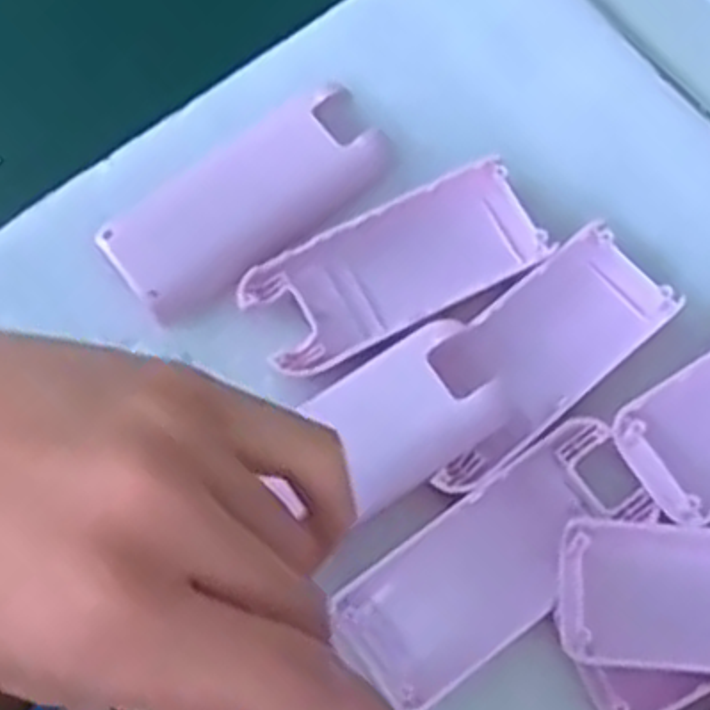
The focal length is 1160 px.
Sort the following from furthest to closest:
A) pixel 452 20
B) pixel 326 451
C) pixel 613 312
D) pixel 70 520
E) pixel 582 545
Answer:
1. pixel 452 20
2. pixel 613 312
3. pixel 582 545
4. pixel 326 451
5. pixel 70 520

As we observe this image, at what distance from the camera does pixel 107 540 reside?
0.696 feet

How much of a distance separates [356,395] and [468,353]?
39 mm

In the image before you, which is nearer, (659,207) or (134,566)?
(134,566)

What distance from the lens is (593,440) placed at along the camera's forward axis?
376 mm

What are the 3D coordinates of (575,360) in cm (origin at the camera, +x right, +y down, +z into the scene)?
(7.3, 0.2, 38.0)

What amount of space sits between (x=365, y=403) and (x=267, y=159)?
9.8 cm

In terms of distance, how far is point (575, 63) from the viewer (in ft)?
1.433

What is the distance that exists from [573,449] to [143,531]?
19.5 centimetres

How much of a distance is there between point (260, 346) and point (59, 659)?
187mm

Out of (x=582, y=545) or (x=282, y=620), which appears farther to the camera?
(x=582, y=545)

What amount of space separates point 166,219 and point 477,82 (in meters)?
0.126

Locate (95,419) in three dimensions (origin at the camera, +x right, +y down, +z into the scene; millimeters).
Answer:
(-51, 12, 228)

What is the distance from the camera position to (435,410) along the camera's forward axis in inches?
14.35

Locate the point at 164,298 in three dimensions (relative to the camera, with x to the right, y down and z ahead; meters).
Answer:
(-0.064, -0.019, 0.389)

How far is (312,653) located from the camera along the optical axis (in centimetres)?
23.8

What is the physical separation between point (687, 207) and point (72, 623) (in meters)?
0.290

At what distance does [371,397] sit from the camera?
370 mm

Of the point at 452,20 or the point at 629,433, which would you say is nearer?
the point at 629,433

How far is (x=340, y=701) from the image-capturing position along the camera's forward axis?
0.242 m

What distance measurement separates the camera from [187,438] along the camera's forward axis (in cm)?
23.1

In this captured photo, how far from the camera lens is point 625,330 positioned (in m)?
0.385

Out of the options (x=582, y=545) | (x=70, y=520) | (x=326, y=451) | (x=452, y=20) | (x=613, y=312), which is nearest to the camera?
(x=70, y=520)
